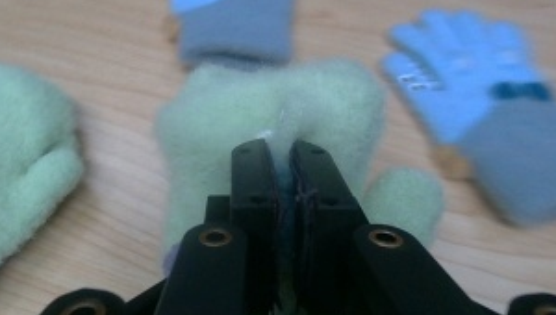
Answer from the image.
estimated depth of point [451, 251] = 17.2 cm
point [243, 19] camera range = 21.3 cm
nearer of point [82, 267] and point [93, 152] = point [82, 267]
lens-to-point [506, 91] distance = 20.8 cm
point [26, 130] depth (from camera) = 15.1 cm
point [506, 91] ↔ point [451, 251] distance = 8.9 cm
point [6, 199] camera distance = 14.1 cm
